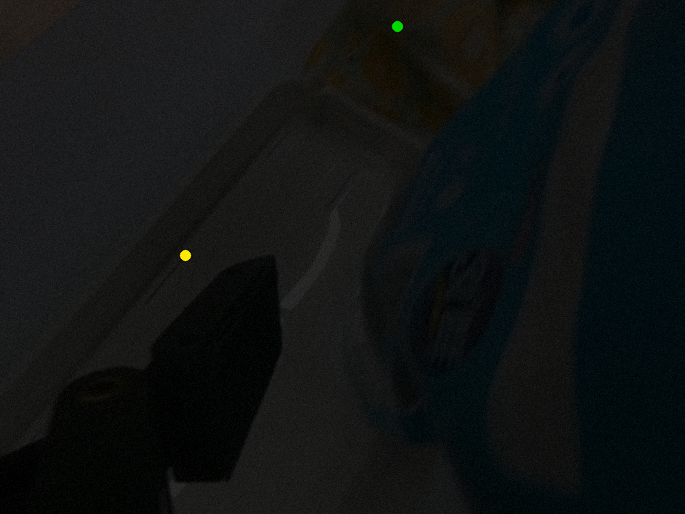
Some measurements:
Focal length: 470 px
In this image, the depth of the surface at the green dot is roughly 29cm.
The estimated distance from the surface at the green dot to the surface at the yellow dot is 20cm.
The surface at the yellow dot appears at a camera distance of 30cm.
